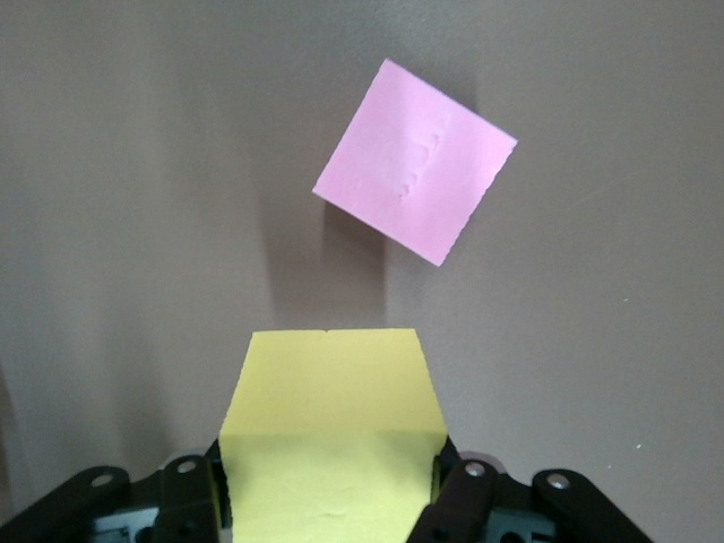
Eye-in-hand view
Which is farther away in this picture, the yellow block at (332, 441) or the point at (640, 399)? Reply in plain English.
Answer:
Measured from the camera, the farther of the yellow block at (332, 441) and the point at (640, 399) is the point at (640, 399).
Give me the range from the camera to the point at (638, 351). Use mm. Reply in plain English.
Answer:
The point at (638, 351) is at a depth of 259 mm.
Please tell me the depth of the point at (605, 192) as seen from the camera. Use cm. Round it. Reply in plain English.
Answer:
The point at (605, 192) appears at a camera distance of 24 cm.
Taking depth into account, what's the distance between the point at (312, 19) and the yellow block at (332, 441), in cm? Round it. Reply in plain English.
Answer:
Going straight from the point at (312, 19) to the yellow block at (332, 441) covers 20 cm.
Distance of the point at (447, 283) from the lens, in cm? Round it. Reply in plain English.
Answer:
The camera sees the point at (447, 283) at a depth of 25 cm.
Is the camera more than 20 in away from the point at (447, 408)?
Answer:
no
